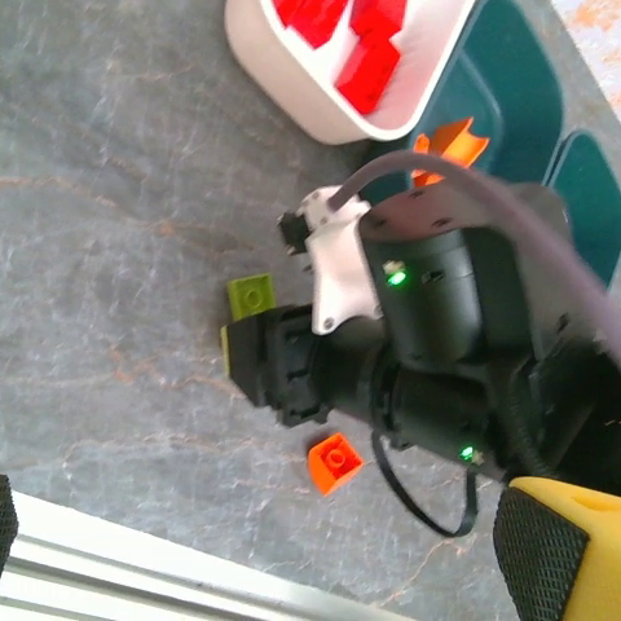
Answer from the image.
> Which piece, right or left, would the lime green lego seen at (250, 294) land in if the picture were sliced top to bottom at a point between the lime green lego seen at (250, 294) and the red lego seen at (362, 80)?
left
> Imagine a barrier running down the left edge of the frame. Which would be nearer to it sideways, the red lego seen at (362, 80) or the lime green lego seen at (250, 294)?
the lime green lego
